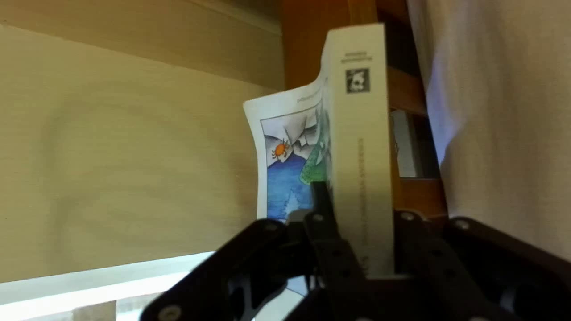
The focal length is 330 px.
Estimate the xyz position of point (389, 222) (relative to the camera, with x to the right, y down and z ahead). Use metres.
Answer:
(0.038, 0.023, 0.124)

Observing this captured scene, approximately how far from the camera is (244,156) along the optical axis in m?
0.267

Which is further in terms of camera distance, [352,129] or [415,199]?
[415,199]

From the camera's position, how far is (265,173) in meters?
0.219

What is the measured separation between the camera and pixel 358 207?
129 millimetres

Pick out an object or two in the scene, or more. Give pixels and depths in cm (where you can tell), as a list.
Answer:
- headboard (308, 49)
- book (360, 116): 12.6 cm

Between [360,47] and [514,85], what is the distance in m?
0.175

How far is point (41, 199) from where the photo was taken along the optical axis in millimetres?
181

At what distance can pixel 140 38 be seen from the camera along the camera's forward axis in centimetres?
24.4

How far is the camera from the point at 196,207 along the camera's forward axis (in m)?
0.235

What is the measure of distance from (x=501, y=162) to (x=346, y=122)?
17.8cm

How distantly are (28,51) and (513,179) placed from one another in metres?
0.322

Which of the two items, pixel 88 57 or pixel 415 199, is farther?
pixel 415 199

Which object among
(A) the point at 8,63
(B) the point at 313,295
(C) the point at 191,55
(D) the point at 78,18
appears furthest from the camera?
(C) the point at 191,55

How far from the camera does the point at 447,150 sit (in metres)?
0.294

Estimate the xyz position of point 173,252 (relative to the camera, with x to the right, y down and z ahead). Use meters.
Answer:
(-0.076, 0.060, 0.219)

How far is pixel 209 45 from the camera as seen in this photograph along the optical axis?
0.284 metres

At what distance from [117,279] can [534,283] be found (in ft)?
0.682
